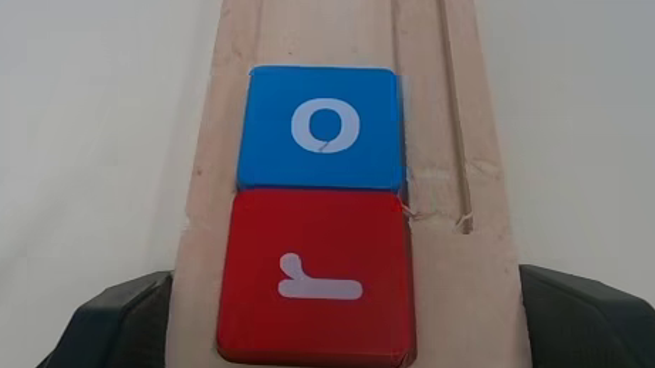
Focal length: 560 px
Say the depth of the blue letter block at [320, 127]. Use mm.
about 111 mm
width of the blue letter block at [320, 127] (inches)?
about 1.2 in
